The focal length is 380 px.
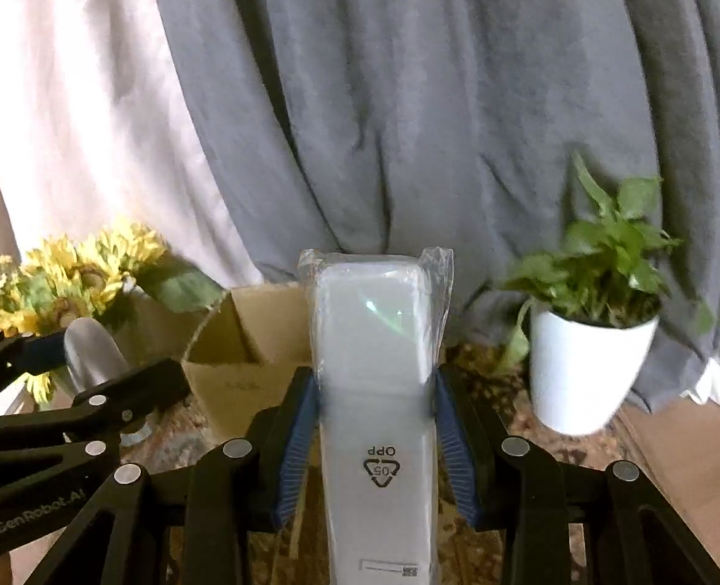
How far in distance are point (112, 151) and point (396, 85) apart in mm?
338

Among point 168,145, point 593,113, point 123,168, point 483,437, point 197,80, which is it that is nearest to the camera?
point 483,437

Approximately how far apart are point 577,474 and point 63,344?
213 millimetres

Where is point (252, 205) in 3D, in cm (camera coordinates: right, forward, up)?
(-12.1, 40.5, 9.7)

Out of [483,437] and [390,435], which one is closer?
[483,437]

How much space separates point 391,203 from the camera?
1.240 ft

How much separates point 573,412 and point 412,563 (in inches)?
11.90

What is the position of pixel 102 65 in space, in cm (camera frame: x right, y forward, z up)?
(-31.0, 31.0, 26.4)

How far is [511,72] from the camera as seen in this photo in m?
0.325

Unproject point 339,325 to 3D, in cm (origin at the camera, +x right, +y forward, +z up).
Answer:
(-0.6, 11.3, -1.0)

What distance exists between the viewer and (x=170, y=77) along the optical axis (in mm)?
388

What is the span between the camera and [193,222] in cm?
43.4

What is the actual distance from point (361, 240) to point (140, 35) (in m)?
0.399

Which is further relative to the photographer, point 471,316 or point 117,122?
point 471,316

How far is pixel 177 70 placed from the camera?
14.66 inches

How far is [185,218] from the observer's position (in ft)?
1.393

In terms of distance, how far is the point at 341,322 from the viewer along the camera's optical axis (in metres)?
0.113

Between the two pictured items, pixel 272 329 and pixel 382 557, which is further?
pixel 272 329

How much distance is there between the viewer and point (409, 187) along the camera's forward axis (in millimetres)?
350

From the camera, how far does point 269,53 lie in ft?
1.082

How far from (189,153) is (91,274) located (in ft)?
0.666

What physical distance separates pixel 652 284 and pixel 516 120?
0.731 feet

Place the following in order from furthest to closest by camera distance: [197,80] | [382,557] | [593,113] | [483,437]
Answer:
[197,80], [593,113], [382,557], [483,437]
